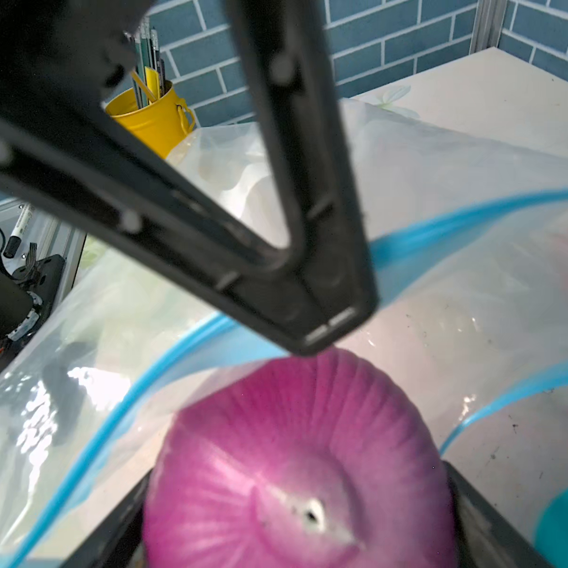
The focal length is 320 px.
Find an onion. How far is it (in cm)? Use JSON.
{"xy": [297, 429], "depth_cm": 6.9}
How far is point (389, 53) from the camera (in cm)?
56.6
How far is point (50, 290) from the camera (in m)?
0.401
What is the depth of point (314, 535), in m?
0.060
